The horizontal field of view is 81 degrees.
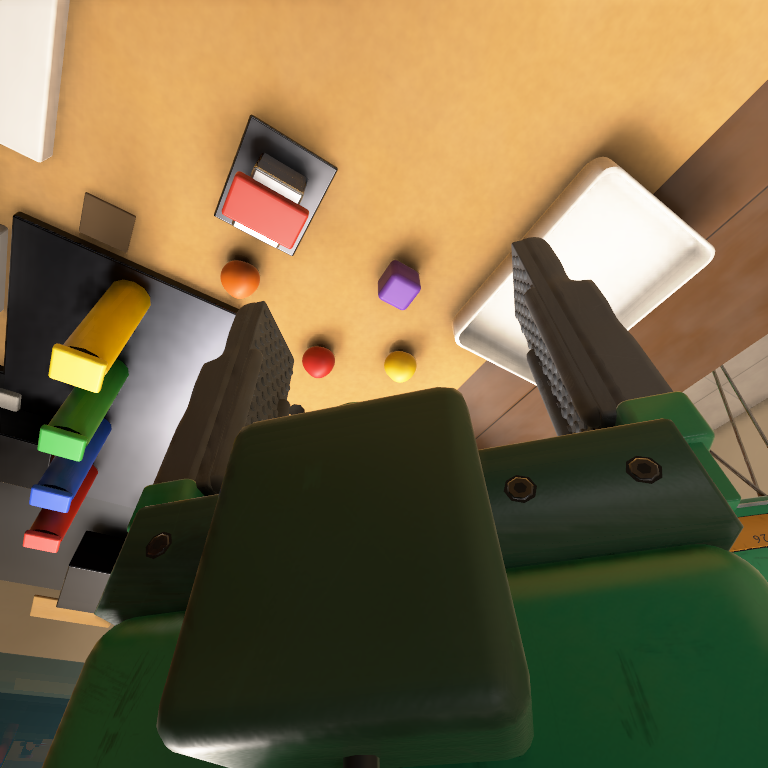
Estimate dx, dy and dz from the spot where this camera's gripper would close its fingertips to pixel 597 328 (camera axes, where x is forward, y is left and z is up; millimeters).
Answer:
(-54, -46, -14)

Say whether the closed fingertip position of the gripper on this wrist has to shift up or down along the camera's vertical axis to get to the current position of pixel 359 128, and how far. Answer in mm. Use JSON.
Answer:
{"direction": "up", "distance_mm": 121}

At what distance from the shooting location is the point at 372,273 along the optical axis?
1.059 ft

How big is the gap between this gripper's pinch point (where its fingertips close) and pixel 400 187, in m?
0.16

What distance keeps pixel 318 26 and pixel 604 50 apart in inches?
5.93

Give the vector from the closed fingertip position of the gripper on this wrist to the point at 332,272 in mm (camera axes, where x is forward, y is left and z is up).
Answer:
(166, 40, 53)

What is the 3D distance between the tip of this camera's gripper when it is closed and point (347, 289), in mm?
183

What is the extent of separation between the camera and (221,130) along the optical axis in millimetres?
258

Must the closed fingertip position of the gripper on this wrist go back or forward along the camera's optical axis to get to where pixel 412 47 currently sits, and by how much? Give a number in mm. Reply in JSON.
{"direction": "forward", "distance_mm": 77}

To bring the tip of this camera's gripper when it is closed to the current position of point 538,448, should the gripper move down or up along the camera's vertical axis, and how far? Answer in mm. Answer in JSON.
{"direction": "down", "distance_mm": 38}

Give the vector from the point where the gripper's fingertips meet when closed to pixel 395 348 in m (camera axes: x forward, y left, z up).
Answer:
(0.215, -0.007, 0.002)

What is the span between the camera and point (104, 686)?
0.06m

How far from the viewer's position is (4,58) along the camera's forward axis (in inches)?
8.74

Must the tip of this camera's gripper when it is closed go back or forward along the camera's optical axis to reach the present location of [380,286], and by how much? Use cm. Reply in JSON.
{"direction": "forward", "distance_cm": 15.6}

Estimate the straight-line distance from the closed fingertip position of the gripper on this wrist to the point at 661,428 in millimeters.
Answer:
102

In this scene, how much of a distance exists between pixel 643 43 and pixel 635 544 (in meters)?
0.29

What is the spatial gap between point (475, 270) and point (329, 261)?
105 mm

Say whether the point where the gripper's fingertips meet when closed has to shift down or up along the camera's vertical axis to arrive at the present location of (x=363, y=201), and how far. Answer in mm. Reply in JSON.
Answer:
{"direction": "up", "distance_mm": 91}

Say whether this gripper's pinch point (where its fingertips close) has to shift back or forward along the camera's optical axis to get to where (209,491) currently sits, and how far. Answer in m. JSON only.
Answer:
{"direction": "back", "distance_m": 0.056}

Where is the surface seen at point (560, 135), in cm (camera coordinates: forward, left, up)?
(26.4, -10.5, 14.7)
